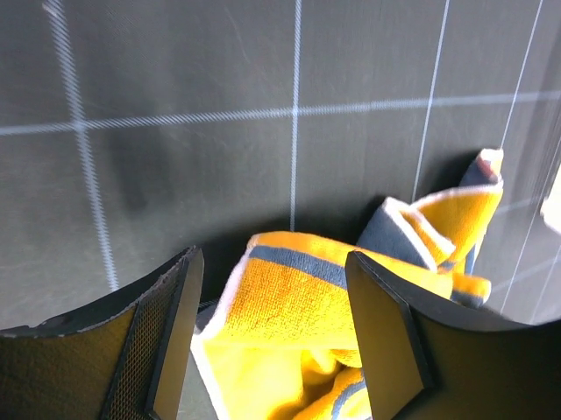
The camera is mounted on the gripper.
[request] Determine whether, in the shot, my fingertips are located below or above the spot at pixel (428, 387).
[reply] Above.
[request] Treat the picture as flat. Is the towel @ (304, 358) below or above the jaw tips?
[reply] Below.
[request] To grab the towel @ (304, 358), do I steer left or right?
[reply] Right.
